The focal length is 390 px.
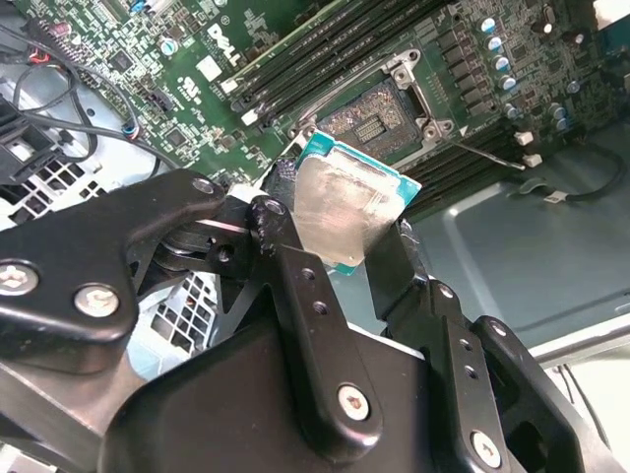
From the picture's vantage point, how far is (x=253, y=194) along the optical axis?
0.418 feet

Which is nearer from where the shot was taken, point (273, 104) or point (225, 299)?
point (225, 299)

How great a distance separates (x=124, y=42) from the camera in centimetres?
24.8

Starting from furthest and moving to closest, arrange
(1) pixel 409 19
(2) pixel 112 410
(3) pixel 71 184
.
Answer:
(3) pixel 71 184 → (1) pixel 409 19 → (2) pixel 112 410

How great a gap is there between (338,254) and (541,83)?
8.08 inches

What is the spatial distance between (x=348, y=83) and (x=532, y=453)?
0.229 meters

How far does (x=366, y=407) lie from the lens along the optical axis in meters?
0.063

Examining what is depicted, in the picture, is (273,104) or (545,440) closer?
(545,440)

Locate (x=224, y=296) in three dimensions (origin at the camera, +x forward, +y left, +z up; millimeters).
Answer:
(108, 24, -17)

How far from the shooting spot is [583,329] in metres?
0.184

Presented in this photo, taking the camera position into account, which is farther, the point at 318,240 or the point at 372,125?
the point at 372,125

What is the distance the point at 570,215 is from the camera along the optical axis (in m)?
0.247

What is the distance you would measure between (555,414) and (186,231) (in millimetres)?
98

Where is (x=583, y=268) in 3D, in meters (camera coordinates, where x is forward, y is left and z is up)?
(0.217, -0.152, -0.019)

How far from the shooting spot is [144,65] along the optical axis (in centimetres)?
25.5

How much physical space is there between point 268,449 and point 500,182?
29.8 cm

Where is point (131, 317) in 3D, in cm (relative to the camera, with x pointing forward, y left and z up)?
(6.2, 2.9, -1.3)

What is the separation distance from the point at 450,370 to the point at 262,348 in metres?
0.041

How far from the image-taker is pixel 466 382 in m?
0.081

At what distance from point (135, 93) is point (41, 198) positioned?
96 millimetres

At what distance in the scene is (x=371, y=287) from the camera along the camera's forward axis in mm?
145

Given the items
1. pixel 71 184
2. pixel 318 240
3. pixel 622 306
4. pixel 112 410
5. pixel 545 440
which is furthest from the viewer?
pixel 71 184

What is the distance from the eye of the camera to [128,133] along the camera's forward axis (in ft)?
0.866
